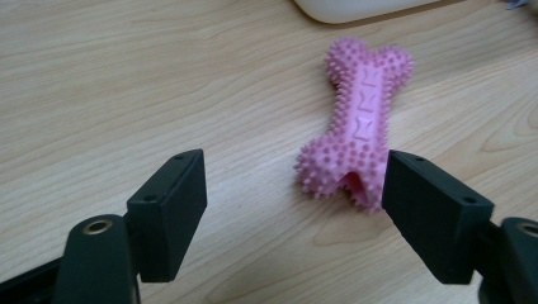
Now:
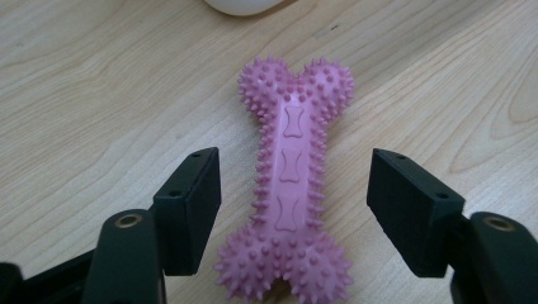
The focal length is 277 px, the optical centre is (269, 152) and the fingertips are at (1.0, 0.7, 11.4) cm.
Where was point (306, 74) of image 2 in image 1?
[380, 53]
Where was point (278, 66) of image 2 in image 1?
[360, 44]
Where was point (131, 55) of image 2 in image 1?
[236, 31]
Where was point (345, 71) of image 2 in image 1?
[409, 56]
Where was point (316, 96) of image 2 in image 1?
[387, 66]
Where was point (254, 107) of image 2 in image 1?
[337, 67]
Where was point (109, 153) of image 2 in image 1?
[209, 87]
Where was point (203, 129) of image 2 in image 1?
[288, 85]
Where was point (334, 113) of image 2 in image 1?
[397, 83]
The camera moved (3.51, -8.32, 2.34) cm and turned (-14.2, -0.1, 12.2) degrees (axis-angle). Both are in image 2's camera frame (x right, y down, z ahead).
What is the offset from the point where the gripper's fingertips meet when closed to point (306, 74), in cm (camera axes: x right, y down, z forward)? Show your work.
In image 1: (380, 53)
Lens distortion: small
Without the rotation = (380, 53) rotated by (14.2, 0.1, -12.2) degrees = (362, -60)
Disparity in y = -60 − 74 = -134 px
Pixels from centre = -60 − 152 = -212 px
Depth = (focal length × move down − pixels from centre × move ahead) ÷ disparity = (277 × (-8.32) − (-212) × 2.34) ÷ (-134) = (-2304.64 − (-496.08)) ÷ (-134) = -1808.56 ÷ (-134) = 13.5 cm
Right of the camera = (x − centre x) × depth ÷ focal length = (306 − 269) × 13.5 ÷ 277 = 1.8 cm
Down from the camera = (y − centre y) × depth ÷ focal length = (74 − 152) × 13.5 ÷ 277 = -3.8 cm
Offset = (right, down, depth) − fingertips = (1.8, -3.8, 13.5) − (1.0, 0.7, 11.4) = (0.8, -4.5, 2.1) cm
Would closing now pinch that exact spot? no
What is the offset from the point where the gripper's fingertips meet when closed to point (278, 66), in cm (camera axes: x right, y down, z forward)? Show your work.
In image 1: (360, 44)
Lens distortion: small
Without the rotation = (360, 44) rotated by (14.2, 0.1, -12.2) degrees = (338, -66)
Disparity in y = -66 − 66 = -132 px
Pixels from centre = -66 − 152 = -218 px
Depth = (focal length × move down − pixels from centre × move ahead) ÷ disparity = (277 × (-8.32) − (-218) × 2.34) ÷ (-132) = (-2304.64 − (-510.12)) ÷ (-132) = -1794.52 ÷ (-132) = 13.6 cm
Right of the camera = (x − centre x) × depth ÷ focal length = (278 − 269) × 13.6 ÷ 277 = 0.4 cm
Down from the camera = (y − centre y) × depth ÷ focal length = (66 − 152) × 13.6 ÷ 277 = -4.2 cm
Offset = (right, down, depth) − fingertips = (0.4, -4.2, 13.6) − (1.0, 0.7, 11.4) = (-0.6, -4.9, 2.2) cm
Would closing now pinch that exact spot? no
